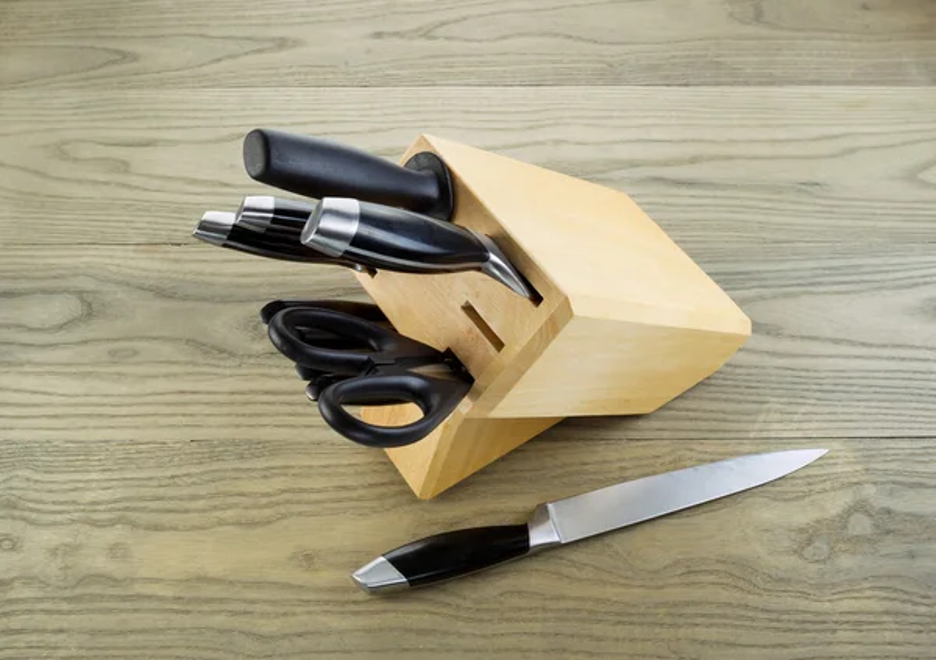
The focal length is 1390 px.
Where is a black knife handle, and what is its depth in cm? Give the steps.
Pixel: (345, 172)
Edge pixels: (244, 152), (451, 195)
Size in the image = √((451 - 244)² + (195 - 152)²) = 211 px
True size ≈ 11.3 cm
Distance = focal length · true size / size in the image = 1390 · 11.3 / 211 = 74.4 cm
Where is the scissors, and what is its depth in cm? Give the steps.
Pixel: (367, 370)
Edge pixels: (267, 317), (451, 411)
Size in the image = √((451 - 267)² + (411 - 317)²) = 207 px
True size ≈ 11.4 cm
Distance = focal length · true size / size in the image = 1390 · 11.4 / 207 = 76.6 cm
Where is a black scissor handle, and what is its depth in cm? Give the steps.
Pixel: (353, 337)
Edge pixels: (267, 330), (440, 358)
Size in the image = √((440 - 267)² + (358 - 330)²) = 175 px
True size ≈ 9.8 cm
Distance = focal length · true size / size in the image = 1390 · 9.8 / 175 = 77.8 cm
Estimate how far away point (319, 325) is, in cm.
77.9
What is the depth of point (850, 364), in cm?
98.4
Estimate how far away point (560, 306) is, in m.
0.743
